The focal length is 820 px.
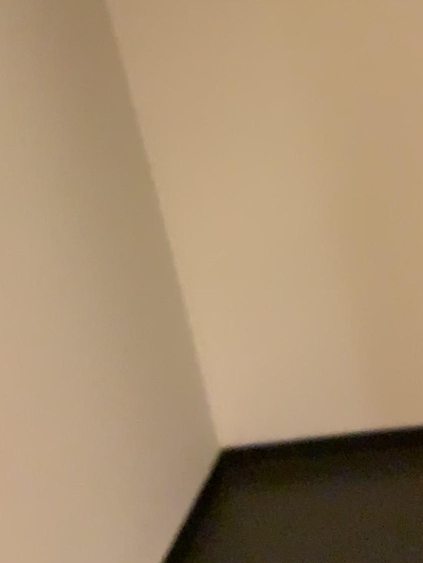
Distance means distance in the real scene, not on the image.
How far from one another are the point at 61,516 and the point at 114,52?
1711 mm

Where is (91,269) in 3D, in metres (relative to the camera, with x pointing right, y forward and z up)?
(-0.38, 2.63, 0.04)

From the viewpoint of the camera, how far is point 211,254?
3.26 m

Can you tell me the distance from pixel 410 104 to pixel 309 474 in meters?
1.45

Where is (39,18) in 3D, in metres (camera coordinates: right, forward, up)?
(-0.55, 2.55, 0.83)

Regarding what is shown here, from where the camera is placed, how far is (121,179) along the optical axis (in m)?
2.97

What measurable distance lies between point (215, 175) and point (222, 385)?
0.87 m

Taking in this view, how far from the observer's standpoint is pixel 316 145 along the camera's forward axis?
9.92 ft

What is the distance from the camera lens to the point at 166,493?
2.94m

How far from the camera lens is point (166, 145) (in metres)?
3.17

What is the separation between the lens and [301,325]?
3.24 metres

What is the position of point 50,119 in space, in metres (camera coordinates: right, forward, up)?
(-0.50, 2.52, 0.50)

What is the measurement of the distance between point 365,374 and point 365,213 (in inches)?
25.5

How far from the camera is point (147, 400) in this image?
292 cm

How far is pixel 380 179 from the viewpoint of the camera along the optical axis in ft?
9.84

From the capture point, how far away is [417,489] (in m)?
2.88
